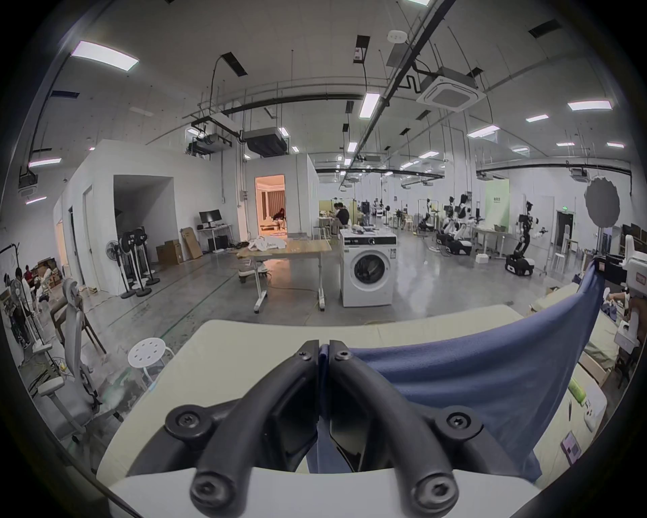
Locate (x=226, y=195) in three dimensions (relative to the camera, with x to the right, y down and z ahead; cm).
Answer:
(-340.8, -222.8, 588.3)

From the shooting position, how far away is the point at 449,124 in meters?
4.802

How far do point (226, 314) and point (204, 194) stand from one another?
502.5 cm

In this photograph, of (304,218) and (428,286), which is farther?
(304,218)

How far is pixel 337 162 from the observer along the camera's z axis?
761.9 cm

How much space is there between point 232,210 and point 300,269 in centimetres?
405.2

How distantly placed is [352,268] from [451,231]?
4.467 metres

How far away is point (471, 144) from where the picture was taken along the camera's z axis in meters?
4.967

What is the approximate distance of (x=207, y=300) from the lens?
238.7 centimetres

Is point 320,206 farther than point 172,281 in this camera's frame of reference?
Yes

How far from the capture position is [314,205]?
736.8 cm

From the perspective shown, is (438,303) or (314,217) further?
(314,217)

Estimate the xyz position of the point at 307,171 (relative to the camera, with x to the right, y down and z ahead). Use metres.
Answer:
(-0.587, -3.157, 6.370)

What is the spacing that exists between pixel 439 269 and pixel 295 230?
5134mm

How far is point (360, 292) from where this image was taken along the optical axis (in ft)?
7.030

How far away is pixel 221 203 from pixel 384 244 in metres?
6.079

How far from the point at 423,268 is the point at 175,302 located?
14.359 ft

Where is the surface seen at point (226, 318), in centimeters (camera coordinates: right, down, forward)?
(-113.5, 69.0, 197.0)

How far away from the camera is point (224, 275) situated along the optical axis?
3411 millimetres

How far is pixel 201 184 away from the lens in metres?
5.024

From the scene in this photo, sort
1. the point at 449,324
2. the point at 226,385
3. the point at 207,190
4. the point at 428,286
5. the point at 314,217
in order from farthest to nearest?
the point at 314,217 → the point at 207,190 → the point at 428,286 → the point at 449,324 → the point at 226,385

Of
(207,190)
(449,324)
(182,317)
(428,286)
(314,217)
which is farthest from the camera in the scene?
(314,217)

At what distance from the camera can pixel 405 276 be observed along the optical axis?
308.9 centimetres
